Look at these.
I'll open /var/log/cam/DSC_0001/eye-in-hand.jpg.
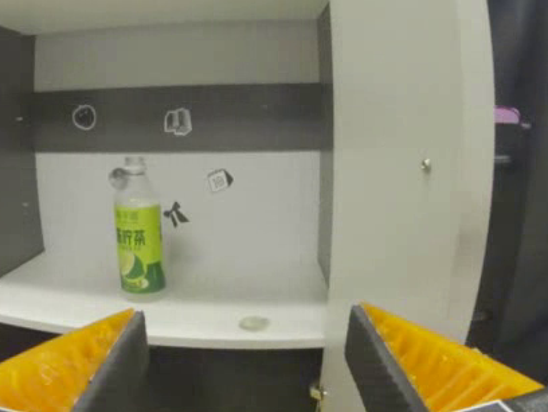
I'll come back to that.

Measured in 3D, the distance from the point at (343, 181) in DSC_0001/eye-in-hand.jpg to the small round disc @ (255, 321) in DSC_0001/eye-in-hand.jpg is 243 mm.
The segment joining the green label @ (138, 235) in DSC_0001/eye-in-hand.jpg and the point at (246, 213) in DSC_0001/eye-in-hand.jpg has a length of 187 mm.
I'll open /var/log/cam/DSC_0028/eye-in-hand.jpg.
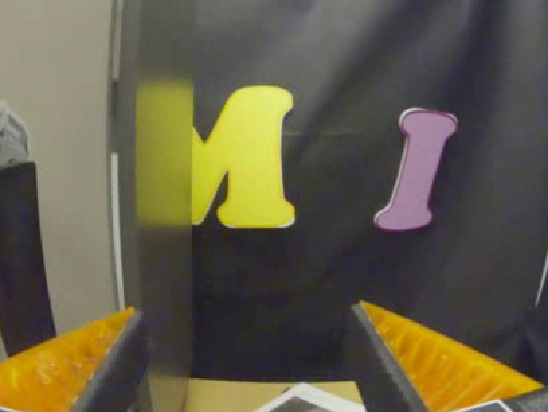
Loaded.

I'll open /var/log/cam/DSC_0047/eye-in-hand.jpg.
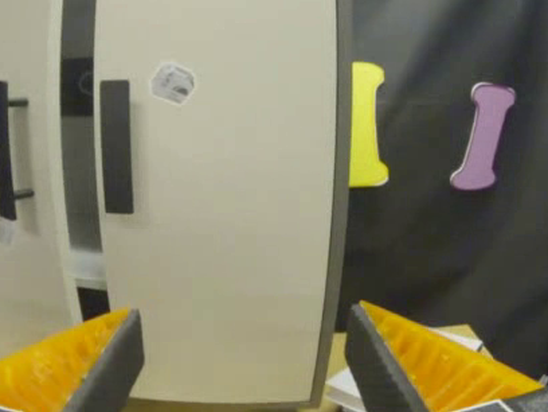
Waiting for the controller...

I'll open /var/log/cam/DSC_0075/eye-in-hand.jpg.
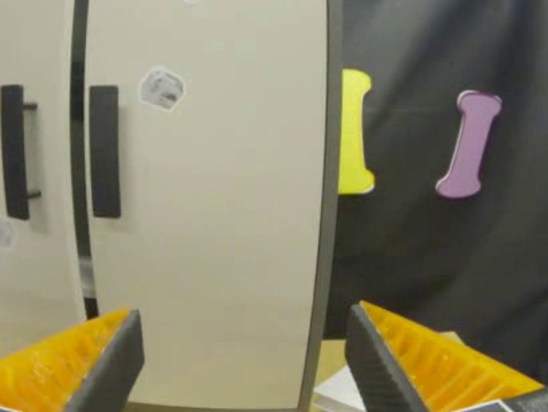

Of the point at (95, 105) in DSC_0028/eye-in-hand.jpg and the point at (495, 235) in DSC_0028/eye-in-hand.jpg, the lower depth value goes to the point at (95, 105) in DSC_0028/eye-in-hand.jpg.
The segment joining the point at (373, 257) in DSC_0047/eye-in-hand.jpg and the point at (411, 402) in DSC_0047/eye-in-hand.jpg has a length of 1027 mm.
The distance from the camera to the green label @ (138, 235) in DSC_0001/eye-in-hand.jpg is 569 mm.
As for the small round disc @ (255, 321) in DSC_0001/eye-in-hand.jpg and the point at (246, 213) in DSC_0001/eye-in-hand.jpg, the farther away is the point at (246, 213) in DSC_0001/eye-in-hand.jpg.
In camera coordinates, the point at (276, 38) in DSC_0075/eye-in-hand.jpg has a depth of 393 mm.
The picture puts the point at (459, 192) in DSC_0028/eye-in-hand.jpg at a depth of 895 mm.
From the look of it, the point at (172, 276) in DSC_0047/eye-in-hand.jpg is 470 mm from the camera.
